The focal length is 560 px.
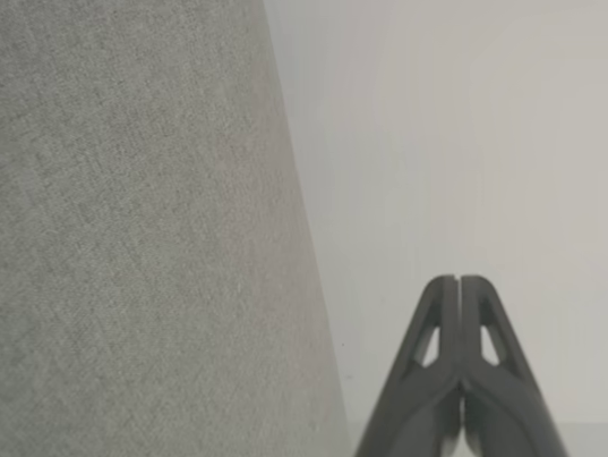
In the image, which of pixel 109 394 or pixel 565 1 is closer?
pixel 109 394

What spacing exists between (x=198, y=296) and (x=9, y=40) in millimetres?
131

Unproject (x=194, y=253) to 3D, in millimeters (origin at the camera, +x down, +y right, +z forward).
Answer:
(12, -48, 277)

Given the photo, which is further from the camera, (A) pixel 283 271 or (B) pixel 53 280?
(A) pixel 283 271

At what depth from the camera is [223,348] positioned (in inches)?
11.78

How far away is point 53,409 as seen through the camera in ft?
0.65

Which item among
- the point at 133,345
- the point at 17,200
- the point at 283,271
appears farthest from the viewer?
the point at 283,271

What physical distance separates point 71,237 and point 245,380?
0.489 ft

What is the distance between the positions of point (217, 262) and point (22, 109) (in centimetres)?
12.6

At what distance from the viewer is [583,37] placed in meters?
0.40

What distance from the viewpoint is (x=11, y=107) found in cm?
18.7

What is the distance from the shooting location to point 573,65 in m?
0.41

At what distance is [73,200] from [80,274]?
0.03m

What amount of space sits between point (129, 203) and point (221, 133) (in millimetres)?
90

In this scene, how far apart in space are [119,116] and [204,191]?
6.5 cm

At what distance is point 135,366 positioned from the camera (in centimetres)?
23.4

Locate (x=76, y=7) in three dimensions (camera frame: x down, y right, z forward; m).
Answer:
(-0.074, -0.074, 0.213)

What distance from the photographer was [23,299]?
189 millimetres

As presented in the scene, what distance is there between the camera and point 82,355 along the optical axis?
0.21m

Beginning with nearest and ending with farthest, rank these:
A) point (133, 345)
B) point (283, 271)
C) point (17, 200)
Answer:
point (17, 200) → point (133, 345) → point (283, 271)

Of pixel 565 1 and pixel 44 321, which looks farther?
pixel 565 1

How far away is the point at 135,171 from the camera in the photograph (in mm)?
239

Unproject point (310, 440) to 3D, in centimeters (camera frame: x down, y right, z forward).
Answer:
(16.6, 0.5, 44.5)
